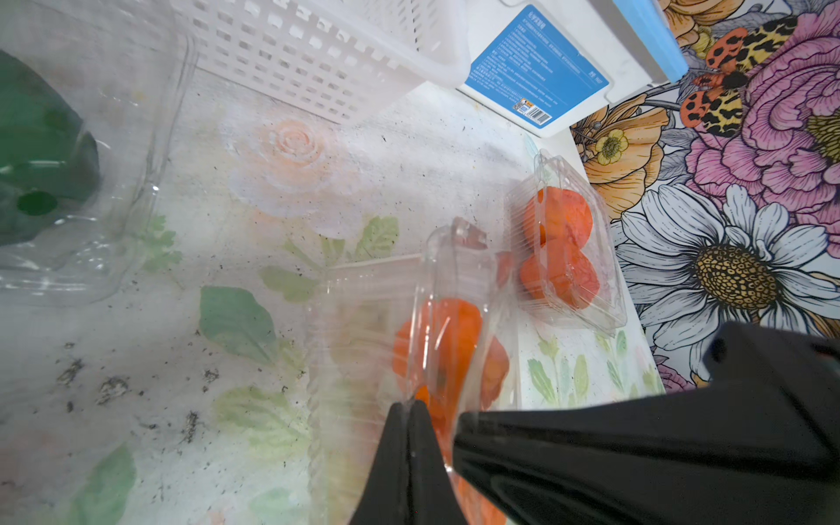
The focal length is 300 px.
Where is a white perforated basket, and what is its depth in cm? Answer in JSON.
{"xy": [337, 57], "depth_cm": 16.9}
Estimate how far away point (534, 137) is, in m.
0.472
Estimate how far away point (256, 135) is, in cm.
20.1
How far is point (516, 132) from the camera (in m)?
0.435
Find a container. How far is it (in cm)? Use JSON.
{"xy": [97, 61], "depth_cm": 16.1}
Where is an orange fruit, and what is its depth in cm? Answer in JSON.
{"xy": [567, 223], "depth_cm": 30.7}
